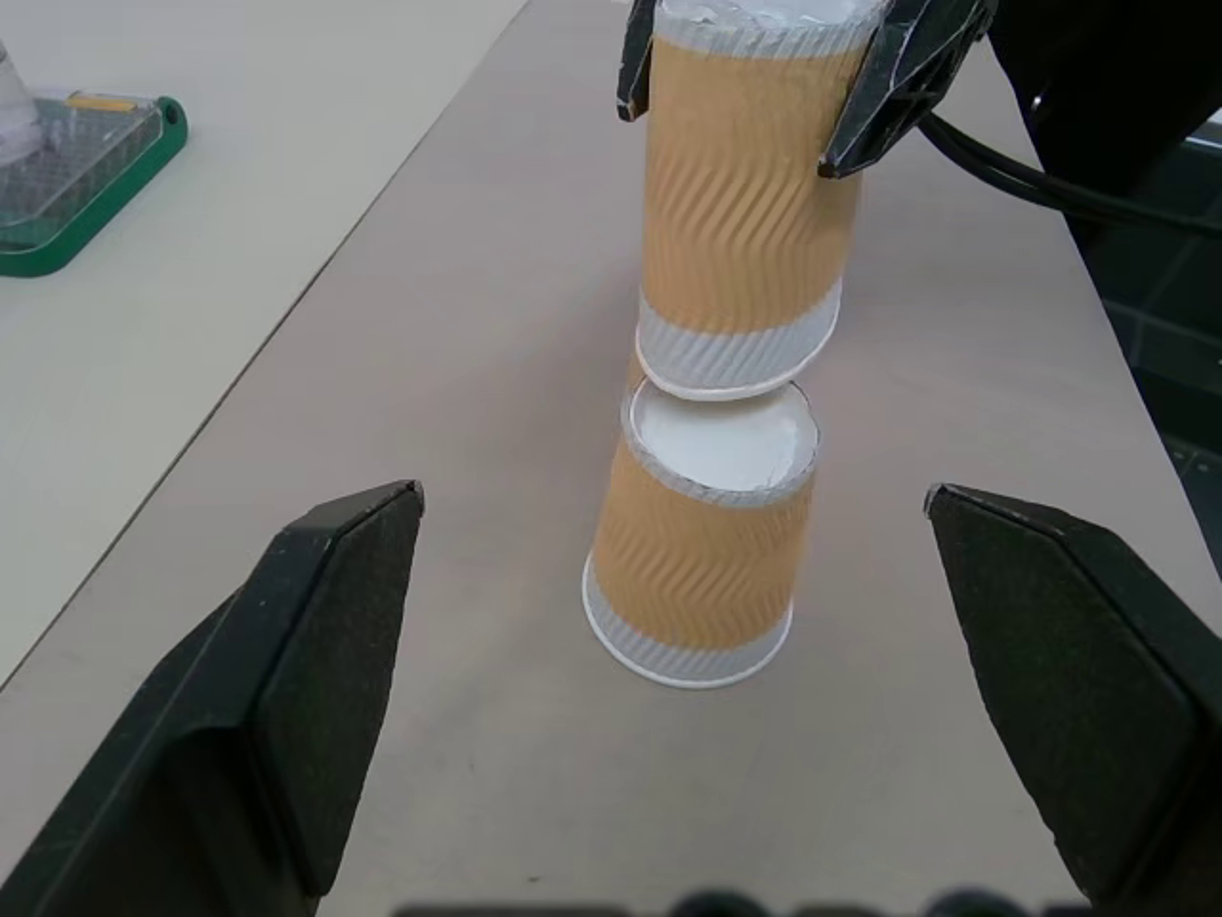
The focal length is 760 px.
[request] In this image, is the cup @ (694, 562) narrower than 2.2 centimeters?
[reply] Nope.
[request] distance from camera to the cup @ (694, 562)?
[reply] About 19.2 centimeters.
